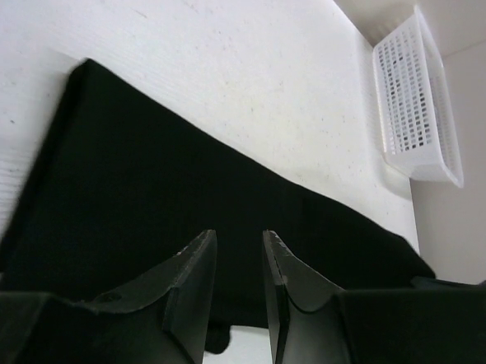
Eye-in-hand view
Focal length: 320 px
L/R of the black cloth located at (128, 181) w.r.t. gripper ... Left.
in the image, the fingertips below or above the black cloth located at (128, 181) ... Below.
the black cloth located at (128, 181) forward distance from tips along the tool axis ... 7 centimetres.
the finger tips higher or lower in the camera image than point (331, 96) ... Lower.
